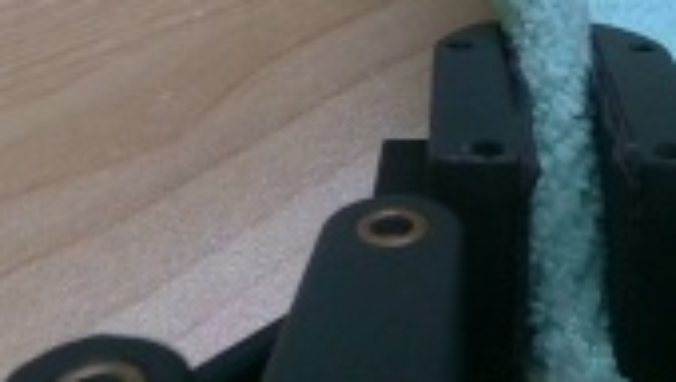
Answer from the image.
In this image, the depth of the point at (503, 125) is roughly 9 cm.
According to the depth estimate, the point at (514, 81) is 10 cm from the camera.
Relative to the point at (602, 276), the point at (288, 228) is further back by 4 cm.
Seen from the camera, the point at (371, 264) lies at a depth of 7 cm.
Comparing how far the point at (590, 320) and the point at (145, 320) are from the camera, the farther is the point at (145, 320).
